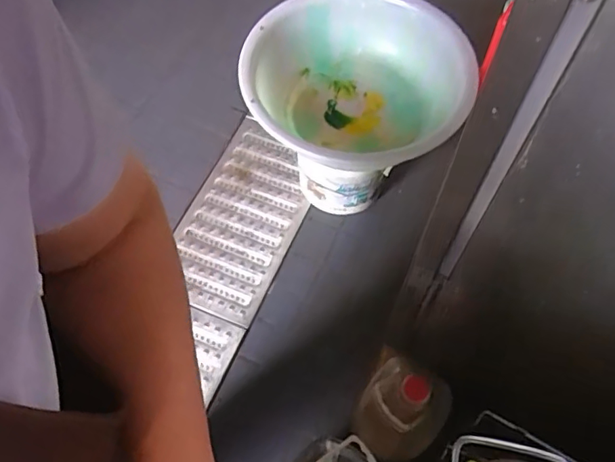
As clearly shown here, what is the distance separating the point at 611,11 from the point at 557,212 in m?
0.218

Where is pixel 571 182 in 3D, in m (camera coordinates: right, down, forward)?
(0.255, -0.047, 0.521)

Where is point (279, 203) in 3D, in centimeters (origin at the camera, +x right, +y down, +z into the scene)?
(-7.8, -7.5, 149.1)

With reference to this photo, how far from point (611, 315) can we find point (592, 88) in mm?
337

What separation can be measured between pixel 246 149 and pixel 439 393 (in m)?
0.898

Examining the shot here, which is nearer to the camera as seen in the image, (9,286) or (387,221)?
(9,286)

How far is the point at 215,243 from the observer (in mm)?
1431

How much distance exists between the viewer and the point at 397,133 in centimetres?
127.2

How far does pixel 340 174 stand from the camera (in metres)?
1.270

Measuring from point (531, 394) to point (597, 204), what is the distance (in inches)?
20.85

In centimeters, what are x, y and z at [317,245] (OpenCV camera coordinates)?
(2.9, 3.9, 148.2)

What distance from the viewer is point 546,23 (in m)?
0.421

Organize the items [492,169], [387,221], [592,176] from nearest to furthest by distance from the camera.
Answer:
[592,176]
[492,169]
[387,221]

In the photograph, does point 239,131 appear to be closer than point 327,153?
No

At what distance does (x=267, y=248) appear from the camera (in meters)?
1.411

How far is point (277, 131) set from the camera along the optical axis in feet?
3.485

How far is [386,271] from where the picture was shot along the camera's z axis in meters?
1.449

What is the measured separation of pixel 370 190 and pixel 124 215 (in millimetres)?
1105

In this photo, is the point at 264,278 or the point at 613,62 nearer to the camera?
the point at 613,62

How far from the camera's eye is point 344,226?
1512 millimetres

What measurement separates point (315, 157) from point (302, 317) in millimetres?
472

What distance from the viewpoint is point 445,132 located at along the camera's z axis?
1.086m

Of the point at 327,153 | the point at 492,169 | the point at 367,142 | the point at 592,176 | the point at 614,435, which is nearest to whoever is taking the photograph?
the point at 592,176
